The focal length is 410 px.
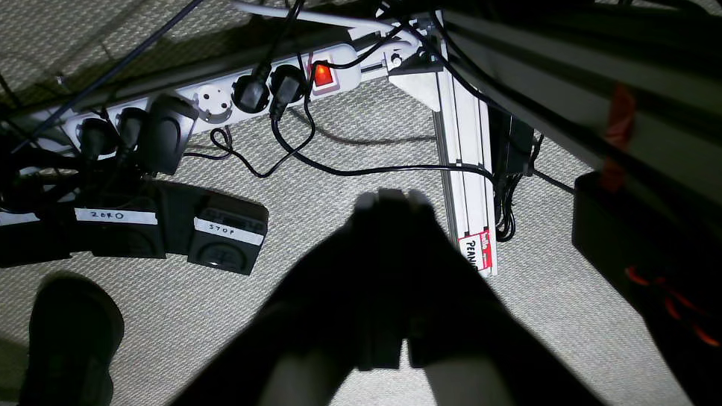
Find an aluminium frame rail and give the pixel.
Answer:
(462, 179)

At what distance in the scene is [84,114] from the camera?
18.99 inches

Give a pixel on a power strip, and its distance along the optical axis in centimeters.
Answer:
[216,101], 47.7 centimeters

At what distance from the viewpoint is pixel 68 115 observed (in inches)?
18.94

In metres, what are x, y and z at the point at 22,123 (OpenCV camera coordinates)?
(-0.379, -0.088, 0.483)

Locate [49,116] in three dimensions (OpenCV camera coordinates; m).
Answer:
(-0.346, -0.095, 0.479)

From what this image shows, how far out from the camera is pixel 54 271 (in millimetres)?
670

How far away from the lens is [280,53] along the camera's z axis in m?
0.458

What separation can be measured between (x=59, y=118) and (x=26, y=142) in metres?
0.050

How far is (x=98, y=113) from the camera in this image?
48.4cm

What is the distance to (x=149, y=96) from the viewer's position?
0.478m

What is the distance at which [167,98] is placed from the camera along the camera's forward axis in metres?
0.473

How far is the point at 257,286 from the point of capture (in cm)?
69.5
